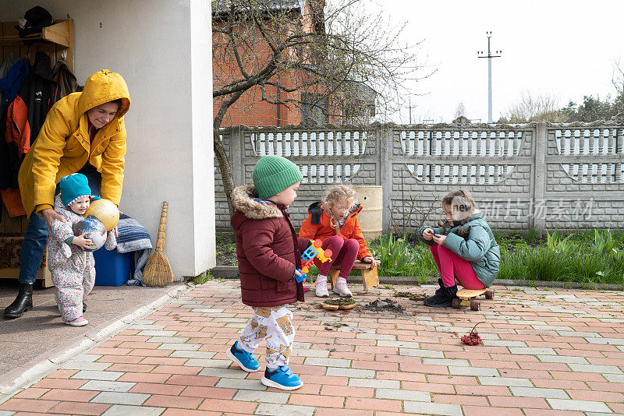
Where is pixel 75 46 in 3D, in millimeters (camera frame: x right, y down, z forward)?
(-2566, -1754, 5539)

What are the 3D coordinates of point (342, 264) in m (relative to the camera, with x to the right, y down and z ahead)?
(0.31, 0.56, 5.09)

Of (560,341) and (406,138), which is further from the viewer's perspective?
(406,138)

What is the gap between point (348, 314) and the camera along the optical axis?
4.56m

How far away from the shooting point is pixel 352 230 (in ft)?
17.1

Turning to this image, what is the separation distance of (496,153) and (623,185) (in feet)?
7.35

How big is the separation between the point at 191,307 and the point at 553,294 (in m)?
3.70

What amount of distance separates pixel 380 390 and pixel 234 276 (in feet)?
11.5

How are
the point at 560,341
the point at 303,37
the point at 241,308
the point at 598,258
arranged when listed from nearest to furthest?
the point at 560,341 < the point at 241,308 < the point at 598,258 < the point at 303,37

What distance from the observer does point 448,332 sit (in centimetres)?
405

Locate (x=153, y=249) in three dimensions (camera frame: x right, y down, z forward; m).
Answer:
(-1.72, 0.45, 5.54)

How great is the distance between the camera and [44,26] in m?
5.09

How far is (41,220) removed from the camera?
4.19m

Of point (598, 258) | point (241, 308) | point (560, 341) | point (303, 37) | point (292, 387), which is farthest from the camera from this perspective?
point (303, 37)

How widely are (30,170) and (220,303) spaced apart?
2.02 m

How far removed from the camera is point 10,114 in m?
4.81

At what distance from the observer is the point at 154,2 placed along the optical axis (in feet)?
17.8

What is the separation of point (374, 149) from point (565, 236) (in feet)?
11.8

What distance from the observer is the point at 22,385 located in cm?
296

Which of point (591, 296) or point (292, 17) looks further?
point (292, 17)

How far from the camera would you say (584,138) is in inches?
351

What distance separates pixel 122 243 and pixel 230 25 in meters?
4.59
